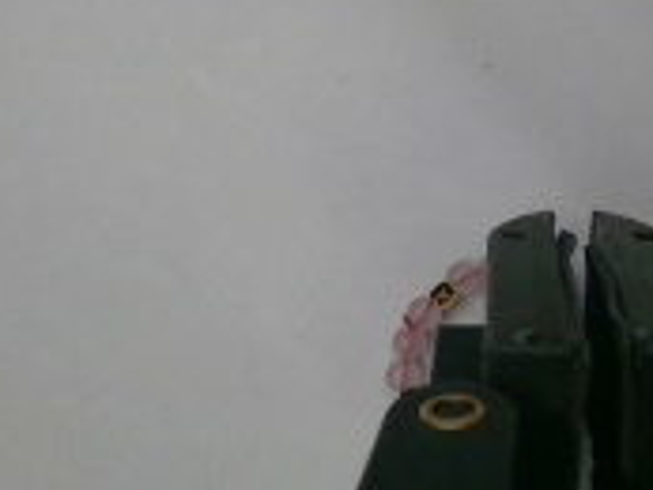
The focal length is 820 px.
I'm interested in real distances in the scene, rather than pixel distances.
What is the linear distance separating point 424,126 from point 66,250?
2.20 inches

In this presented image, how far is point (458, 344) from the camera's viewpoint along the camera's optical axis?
0.275 feet

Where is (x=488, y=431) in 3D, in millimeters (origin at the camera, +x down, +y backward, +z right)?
(15, -66, 13)

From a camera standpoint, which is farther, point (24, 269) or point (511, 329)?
point (24, 269)

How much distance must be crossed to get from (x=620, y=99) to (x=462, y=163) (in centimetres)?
2.5

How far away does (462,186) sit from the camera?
0.117 m

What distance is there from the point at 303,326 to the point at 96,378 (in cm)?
3.0

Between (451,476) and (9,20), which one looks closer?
(451,476)

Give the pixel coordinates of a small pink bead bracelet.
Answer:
[420,326]

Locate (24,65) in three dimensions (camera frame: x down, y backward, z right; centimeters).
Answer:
(-2.9, -14.1, -4.7)

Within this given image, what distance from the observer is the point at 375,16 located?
0.421ft

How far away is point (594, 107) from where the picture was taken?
0.115m

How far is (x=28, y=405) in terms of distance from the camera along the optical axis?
12.5 cm

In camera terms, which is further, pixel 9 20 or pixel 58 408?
pixel 9 20

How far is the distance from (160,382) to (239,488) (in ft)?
0.061

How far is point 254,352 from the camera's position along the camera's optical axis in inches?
4.67

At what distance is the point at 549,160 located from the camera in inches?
4.53

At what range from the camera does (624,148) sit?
113mm
